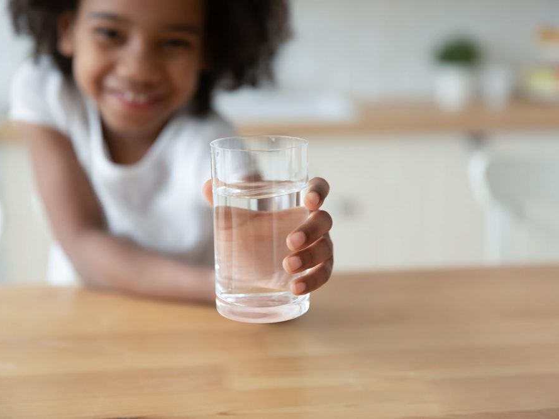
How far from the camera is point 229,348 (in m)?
0.83

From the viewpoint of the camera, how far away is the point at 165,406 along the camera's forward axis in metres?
0.70

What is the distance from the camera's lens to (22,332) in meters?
0.89

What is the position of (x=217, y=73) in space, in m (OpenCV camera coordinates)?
(-0.12, -0.27, 1.42)

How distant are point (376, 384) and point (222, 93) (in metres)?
1.97

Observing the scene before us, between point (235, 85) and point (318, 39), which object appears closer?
point (235, 85)

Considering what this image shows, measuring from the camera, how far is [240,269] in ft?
2.13

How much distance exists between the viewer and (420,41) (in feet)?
9.45

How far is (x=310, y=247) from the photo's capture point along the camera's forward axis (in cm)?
65

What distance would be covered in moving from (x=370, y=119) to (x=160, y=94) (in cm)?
129

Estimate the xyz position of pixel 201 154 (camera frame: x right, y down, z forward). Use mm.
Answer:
(-140, -99, 1275)

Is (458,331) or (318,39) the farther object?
(318,39)

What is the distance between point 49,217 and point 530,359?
0.77m

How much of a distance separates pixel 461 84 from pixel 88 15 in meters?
1.84

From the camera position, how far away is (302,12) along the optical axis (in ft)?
9.30

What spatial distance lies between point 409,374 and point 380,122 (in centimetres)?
158

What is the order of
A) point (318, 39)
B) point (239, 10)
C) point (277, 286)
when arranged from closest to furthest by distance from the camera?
1. point (277, 286)
2. point (239, 10)
3. point (318, 39)

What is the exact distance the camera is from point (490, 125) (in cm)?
231

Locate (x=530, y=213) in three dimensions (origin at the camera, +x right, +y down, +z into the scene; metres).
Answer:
(0.85, 0.01, 2.42)

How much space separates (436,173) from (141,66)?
59.4 inches

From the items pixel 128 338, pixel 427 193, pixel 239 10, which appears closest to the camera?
pixel 128 338

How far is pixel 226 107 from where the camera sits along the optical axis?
107 inches

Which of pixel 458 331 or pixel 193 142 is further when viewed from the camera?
pixel 193 142
